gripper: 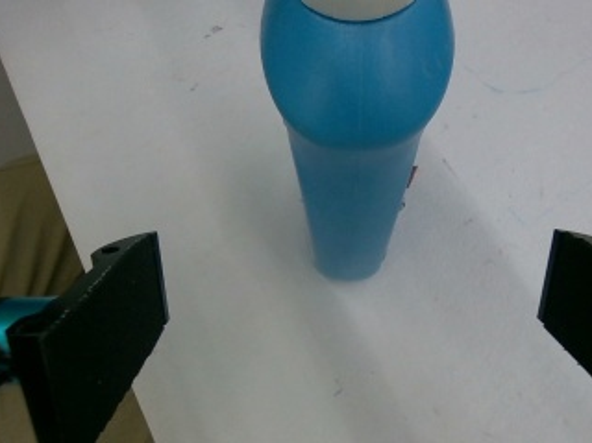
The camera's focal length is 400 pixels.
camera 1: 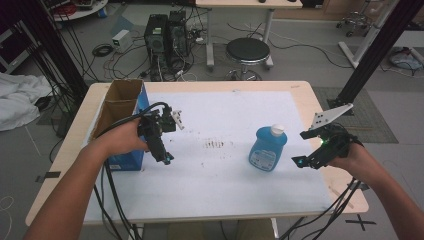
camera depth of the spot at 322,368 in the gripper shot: 9.0 in
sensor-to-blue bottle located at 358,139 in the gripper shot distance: 4.1 in
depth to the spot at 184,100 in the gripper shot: 11.9 in
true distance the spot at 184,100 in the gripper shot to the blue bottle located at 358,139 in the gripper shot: 9.2 in
